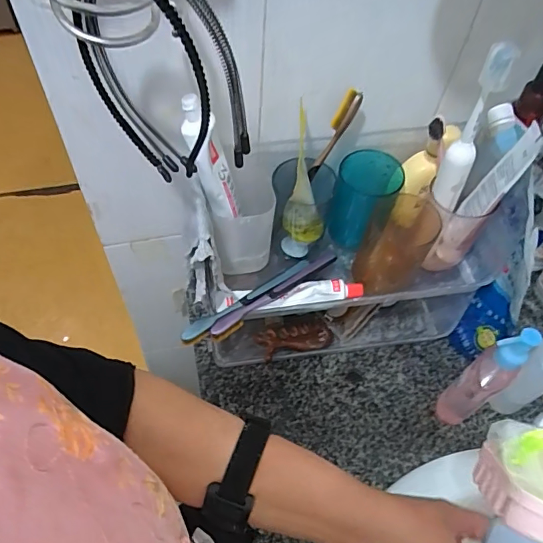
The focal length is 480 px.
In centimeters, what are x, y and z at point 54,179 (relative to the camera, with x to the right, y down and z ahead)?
(-110.2, -46.0, 238.5)

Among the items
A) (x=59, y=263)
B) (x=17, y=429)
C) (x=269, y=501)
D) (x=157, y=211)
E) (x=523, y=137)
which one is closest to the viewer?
(x=17, y=429)

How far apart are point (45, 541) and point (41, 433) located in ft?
0.156

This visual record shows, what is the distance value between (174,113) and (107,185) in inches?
4.33

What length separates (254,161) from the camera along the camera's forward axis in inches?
21.03

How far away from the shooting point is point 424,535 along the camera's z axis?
0.325 meters

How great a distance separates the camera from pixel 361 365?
0.647m

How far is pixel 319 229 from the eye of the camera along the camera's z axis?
22.09 inches

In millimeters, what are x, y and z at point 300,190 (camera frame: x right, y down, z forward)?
(27, -78, 487)

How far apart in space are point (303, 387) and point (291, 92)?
13.97 inches

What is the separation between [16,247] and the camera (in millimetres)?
1990

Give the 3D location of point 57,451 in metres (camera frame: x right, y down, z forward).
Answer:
(-0.099, 0.083, 0.204)

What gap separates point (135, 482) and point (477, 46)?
0.503 meters

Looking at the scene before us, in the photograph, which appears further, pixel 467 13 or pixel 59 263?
pixel 59 263

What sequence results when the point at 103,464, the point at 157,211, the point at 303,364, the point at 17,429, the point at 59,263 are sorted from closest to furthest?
the point at 17,429, the point at 103,464, the point at 157,211, the point at 303,364, the point at 59,263

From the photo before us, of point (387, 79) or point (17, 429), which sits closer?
point (17, 429)

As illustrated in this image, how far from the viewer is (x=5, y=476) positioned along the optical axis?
17.1cm

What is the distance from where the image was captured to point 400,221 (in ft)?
1.947

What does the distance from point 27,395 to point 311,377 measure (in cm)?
46.4

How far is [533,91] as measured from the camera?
530 mm

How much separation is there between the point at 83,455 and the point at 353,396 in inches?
17.83

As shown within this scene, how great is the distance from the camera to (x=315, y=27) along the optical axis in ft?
1.455

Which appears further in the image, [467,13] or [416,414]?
[416,414]
